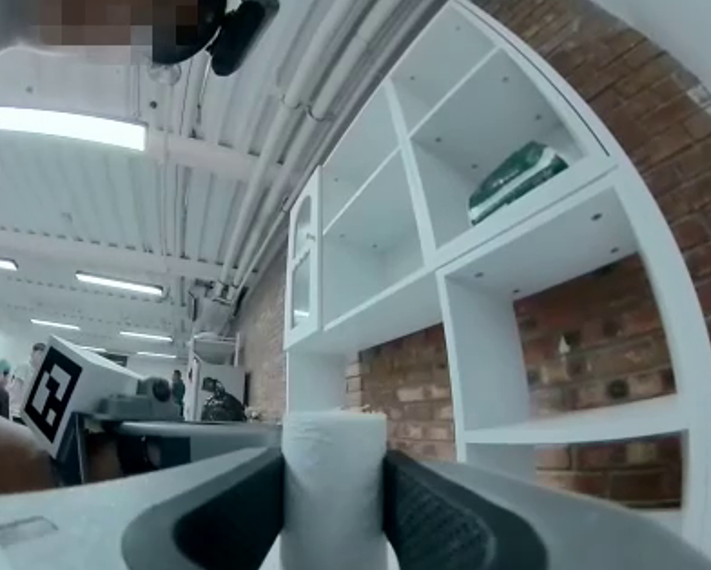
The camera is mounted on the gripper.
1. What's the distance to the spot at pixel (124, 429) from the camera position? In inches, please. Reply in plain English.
That's 4.8 inches.
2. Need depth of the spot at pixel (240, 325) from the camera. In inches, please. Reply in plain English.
Looks like 140.5 inches.
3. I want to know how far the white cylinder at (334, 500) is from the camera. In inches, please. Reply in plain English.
That's 3.1 inches.
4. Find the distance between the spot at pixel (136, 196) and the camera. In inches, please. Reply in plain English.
It's roughly 87.5 inches from the lens.
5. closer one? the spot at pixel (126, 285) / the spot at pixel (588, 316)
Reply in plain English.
the spot at pixel (588, 316)
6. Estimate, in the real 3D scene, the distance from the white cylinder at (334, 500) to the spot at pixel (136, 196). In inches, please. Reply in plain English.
~125.7 inches
